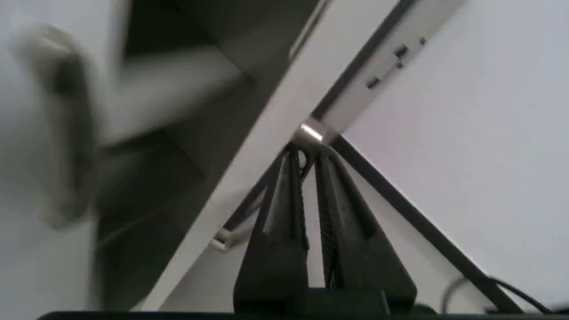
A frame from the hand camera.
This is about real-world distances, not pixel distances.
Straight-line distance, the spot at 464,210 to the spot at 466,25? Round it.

24 inches

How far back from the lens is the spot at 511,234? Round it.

37 inches

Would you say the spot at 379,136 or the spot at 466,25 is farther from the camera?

The spot at 379,136

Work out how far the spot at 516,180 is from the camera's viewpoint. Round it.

37 inches

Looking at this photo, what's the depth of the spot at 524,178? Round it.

36 inches

